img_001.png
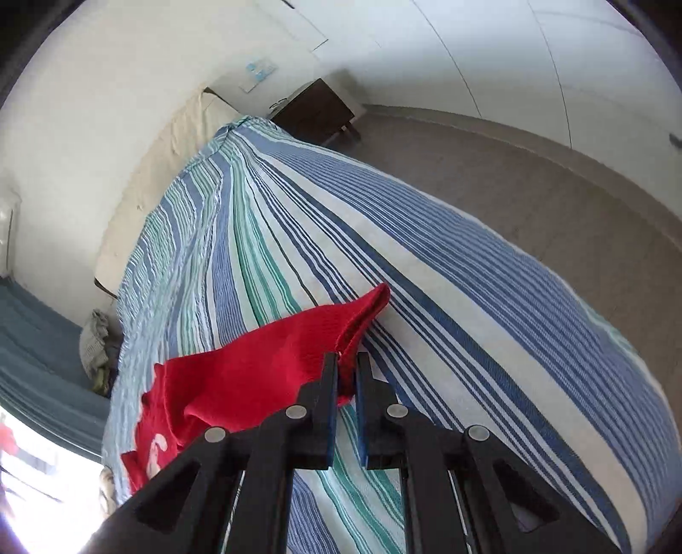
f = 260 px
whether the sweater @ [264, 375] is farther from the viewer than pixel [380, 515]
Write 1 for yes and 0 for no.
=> 1
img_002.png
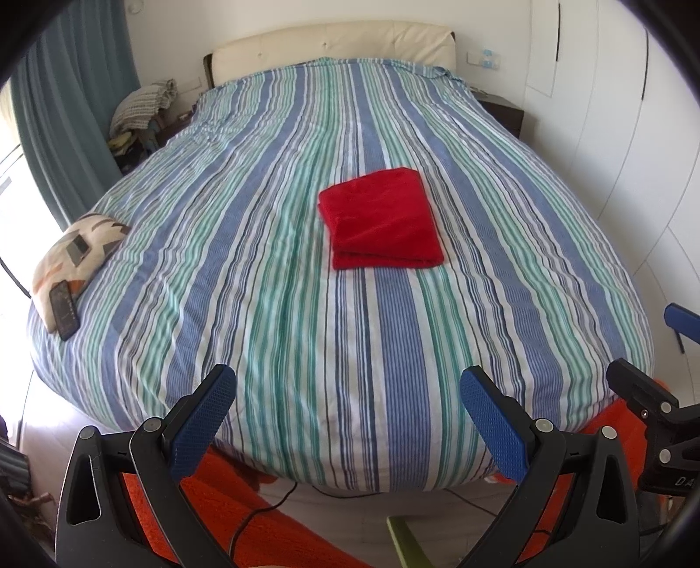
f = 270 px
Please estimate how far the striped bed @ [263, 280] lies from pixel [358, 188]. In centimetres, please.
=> About 25.7 centimeters
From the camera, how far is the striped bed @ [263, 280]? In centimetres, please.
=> About 42.7 centimeters
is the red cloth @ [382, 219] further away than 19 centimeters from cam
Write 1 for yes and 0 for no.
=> 1
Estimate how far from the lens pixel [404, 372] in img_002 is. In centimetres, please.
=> About 31.6 centimeters
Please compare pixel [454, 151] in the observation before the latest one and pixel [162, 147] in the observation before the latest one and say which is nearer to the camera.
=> Pixel [454, 151] in the observation before the latest one
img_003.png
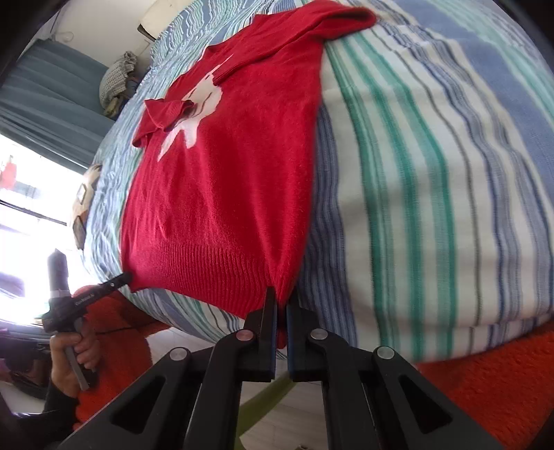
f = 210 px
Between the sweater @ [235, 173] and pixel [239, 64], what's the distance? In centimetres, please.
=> About 18.0 centimeters
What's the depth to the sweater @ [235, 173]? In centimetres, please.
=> About 15.2 centimeters
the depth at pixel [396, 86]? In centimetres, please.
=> About 10.8 centimeters
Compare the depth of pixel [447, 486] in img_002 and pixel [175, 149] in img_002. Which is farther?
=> Pixel [175, 149] in img_002
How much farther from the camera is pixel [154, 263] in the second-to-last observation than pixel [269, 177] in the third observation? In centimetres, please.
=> 35.0 centimeters
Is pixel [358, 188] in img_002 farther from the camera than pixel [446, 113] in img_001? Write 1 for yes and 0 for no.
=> 0
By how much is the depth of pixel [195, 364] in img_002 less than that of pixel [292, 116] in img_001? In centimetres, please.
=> 84.0 centimeters
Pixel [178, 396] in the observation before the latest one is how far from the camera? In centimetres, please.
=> About 31.2 centimeters
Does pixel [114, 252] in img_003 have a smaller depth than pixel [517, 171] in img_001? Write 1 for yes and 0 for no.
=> 1
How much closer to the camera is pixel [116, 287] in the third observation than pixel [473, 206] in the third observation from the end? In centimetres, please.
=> 46.2 centimeters
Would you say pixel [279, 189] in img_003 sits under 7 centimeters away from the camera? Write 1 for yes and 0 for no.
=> 0
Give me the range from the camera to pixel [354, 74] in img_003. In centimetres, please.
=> About 12.9 centimeters
